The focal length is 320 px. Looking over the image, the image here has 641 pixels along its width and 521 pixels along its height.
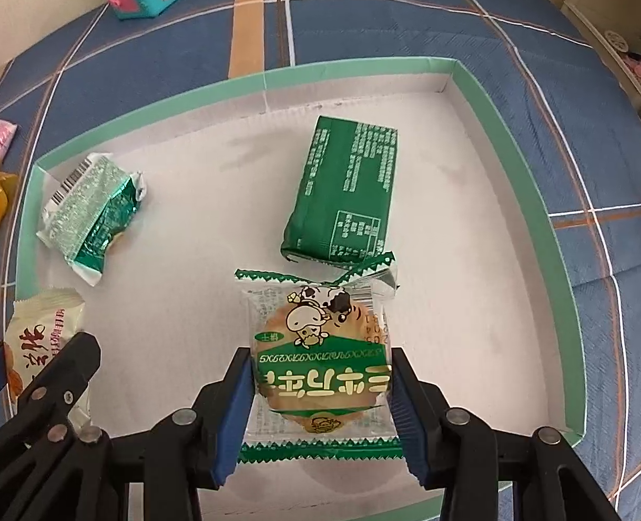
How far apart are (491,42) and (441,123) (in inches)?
5.28

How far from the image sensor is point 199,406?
0.255ft

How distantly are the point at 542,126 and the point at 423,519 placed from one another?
26.0 centimetres

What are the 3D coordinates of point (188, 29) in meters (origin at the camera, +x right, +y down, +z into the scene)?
(-0.114, -0.203, 0.211)

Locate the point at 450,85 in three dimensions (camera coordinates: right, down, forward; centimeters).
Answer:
(8.5, -11.5, 17.7)

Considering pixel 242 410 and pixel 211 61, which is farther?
pixel 211 61

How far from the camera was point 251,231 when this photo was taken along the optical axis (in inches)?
6.36

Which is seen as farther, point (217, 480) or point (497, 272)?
point (497, 272)

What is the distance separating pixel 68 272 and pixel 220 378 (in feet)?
0.398

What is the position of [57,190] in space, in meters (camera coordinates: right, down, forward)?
(-0.156, -0.044, 0.142)

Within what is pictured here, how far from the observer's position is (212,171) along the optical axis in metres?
0.171

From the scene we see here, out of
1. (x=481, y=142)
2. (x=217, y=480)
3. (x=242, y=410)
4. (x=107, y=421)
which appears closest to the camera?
(x=217, y=480)

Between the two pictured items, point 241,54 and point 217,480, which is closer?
point 217,480

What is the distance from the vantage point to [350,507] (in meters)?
0.125

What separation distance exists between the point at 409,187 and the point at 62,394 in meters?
0.189

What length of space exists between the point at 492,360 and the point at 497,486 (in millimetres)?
108

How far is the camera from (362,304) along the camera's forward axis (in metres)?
0.111

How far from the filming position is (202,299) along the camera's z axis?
0.500ft

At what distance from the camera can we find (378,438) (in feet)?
0.335

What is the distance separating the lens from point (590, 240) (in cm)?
16.2

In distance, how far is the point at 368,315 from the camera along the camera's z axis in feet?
0.355

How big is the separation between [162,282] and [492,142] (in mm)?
201

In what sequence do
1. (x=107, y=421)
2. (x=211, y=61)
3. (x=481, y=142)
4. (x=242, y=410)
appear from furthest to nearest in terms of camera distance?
(x=211, y=61) → (x=481, y=142) → (x=107, y=421) → (x=242, y=410)
